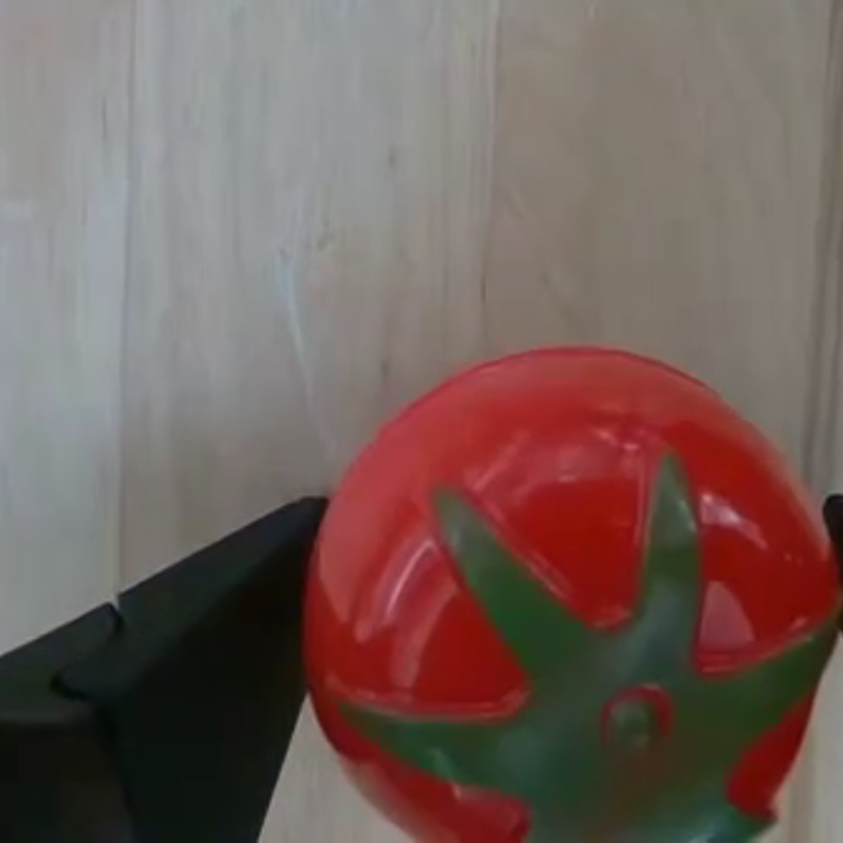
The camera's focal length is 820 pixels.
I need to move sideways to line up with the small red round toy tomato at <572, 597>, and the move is 4 millimeters left.
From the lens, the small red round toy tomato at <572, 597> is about 72 millimeters away.
